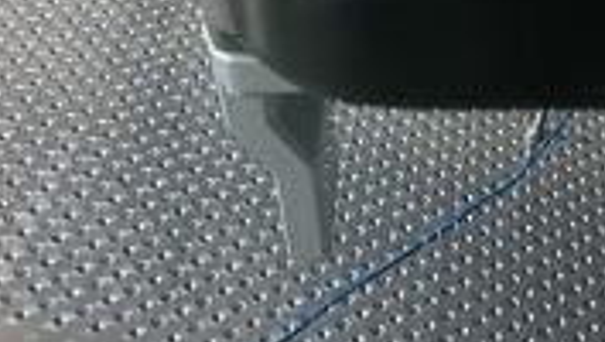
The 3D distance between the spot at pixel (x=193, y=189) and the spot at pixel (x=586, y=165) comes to 280 mm.
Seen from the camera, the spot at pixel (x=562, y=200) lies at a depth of 698 mm.
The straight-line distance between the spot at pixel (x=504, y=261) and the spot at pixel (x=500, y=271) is 10 mm.
